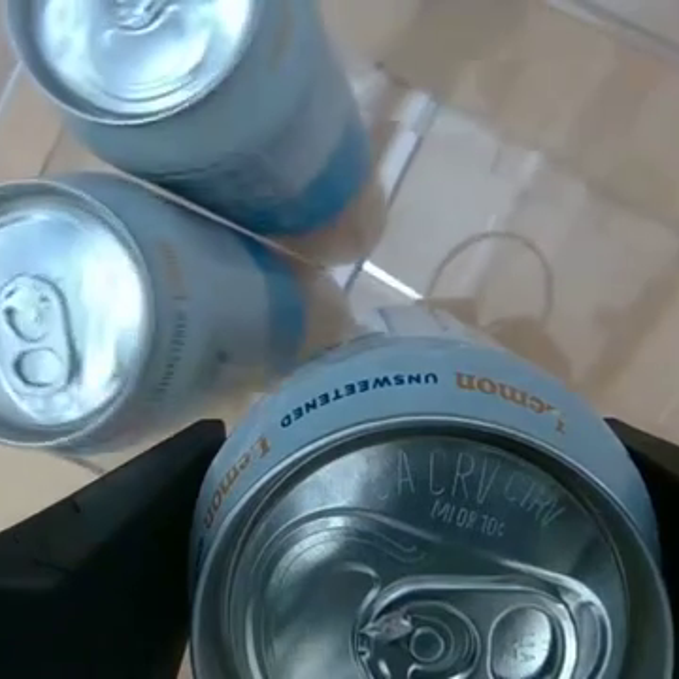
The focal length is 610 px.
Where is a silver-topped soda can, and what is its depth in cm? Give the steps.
Location: (423, 546)
Edge pixels: (202, 493), (645, 493)
Apparent size = 645 − 202 = 443 px
Actual size ≈ 5.8 cm
Distance from the camera = focal length × actual size ÷ apparent size = 610 × 5.8 ÷ 443 = 8.0 cm
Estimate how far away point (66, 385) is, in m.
0.127
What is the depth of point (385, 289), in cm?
24.2
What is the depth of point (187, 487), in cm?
8.3
